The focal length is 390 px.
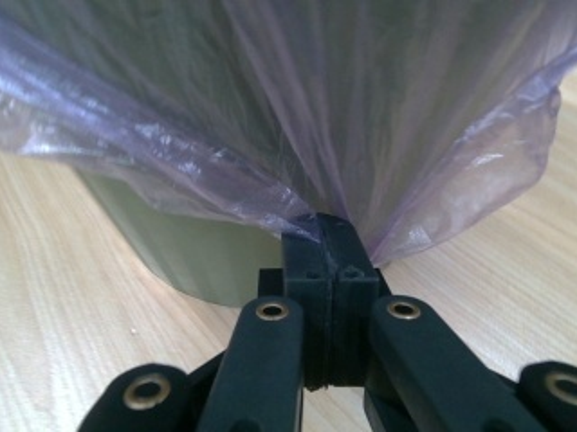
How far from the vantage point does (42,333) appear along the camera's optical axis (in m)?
0.160

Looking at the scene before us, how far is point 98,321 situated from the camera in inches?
6.43

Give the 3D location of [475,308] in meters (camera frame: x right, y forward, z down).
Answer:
(0.080, 0.168, 0.040)

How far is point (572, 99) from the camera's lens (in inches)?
10.48

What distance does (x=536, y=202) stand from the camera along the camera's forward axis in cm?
20.7

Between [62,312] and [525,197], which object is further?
[525,197]

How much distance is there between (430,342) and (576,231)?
0.179 meters

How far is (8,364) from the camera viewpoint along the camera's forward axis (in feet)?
0.497

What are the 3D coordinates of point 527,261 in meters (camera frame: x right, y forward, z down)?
(0.111, 0.184, 0.021)

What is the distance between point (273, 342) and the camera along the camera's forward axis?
61 mm

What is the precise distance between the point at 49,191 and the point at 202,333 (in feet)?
0.409

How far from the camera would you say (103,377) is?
0.149 metres

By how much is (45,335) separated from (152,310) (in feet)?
0.143

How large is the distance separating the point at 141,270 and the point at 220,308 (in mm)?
43

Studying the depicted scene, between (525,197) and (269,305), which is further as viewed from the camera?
(525,197)

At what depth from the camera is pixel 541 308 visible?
169 mm

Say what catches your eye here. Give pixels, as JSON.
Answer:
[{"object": "film", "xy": [320, 161]}]

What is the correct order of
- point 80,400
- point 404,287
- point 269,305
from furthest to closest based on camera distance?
point 404,287
point 80,400
point 269,305
